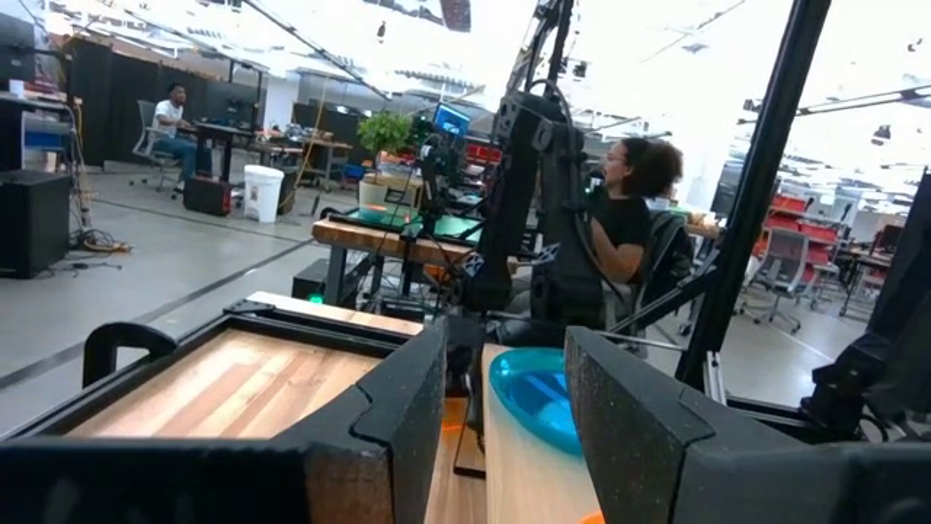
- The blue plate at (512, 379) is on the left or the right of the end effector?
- Right, no doubt.
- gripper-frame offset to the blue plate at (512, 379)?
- It's 2.7 cm right, 17.4 cm down and 25.0 cm forward in the gripper's frame.
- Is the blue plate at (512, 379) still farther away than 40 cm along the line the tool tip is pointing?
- no
